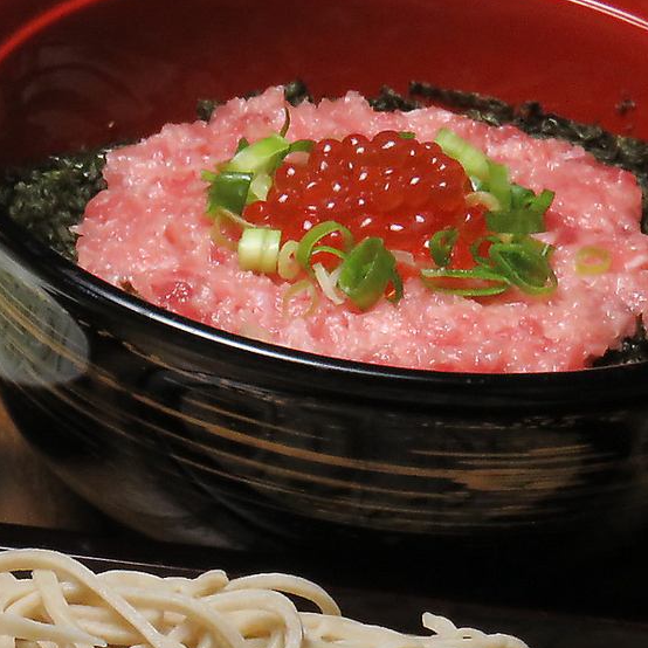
(1) The minced tuna near (422,321) from the salmon roe near (374,192), distance?
Solution: 2.6 cm
(2) What's the distance to the minced tuna near (422,321) from the camera position?
Solution: 40.3 cm
(3) How far is the salmon roe near (374,192) from me, looking through this camera?
Solution: 41.4 cm
(4) The spot at pixel (471,100) and the spot at pixel (555,409): which of them is farther from the lens?
Solution: The spot at pixel (471,100)
(5) Taking depth into account, what's the distance between the spot at pixel (555,409) and the spot at pixel (344,516)?
Solution: 3.9 cm
(6) What's the camera depth reading for the spot at pixel (590,525)?
Solution: 38.4 cm
